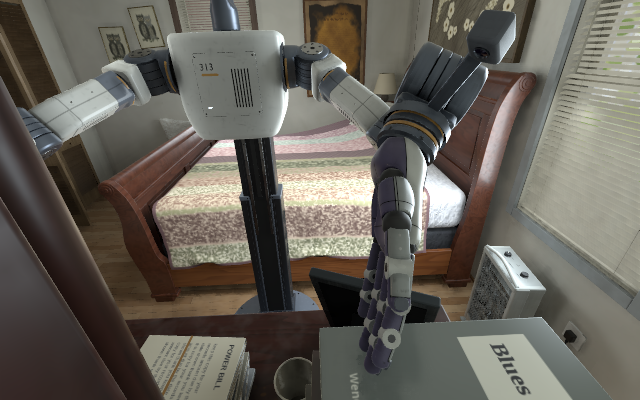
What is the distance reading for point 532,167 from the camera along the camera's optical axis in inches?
54.51

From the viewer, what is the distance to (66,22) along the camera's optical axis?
2.774m

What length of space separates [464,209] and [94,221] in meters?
3.247

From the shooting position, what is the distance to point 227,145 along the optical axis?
8.413ft

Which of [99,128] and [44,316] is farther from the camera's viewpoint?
[99,128]

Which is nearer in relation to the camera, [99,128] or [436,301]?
[436,301]

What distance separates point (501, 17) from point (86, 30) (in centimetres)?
389.0

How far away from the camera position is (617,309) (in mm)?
1009

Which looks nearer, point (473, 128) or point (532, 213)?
point (532, 213)

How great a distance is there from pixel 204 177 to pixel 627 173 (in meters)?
2.061

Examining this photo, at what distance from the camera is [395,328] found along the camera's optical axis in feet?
0.706

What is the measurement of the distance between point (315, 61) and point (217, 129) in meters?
0.325

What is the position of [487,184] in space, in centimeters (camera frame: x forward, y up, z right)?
(153.5, 8.3, 90.0)

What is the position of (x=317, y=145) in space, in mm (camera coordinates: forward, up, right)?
(2480, 473, -22)

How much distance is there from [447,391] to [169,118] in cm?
365.3

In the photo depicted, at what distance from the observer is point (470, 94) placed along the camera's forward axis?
0.267 m

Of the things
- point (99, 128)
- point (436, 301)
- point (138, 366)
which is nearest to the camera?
point (138, 366)

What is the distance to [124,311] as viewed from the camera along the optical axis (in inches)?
70.76

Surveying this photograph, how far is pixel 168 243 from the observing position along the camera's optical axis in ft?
5.489

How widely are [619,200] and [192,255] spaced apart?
1.970 metres

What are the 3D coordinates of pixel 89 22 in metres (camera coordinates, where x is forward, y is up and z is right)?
(2.781, 1.728, -2.245)

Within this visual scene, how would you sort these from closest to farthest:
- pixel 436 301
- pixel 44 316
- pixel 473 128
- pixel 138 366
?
pixel 44 316
pixel 138 366
pixel 436 301
pixel 473 128

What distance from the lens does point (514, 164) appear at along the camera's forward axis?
1.494m
